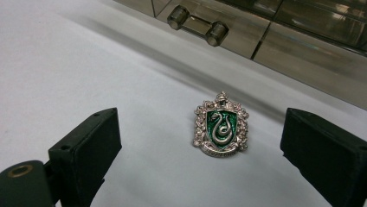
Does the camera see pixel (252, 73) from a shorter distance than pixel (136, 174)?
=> No.
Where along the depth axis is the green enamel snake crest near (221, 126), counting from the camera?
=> 11.4 centimetres.
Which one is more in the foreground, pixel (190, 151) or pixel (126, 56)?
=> Pixel (190, 151).
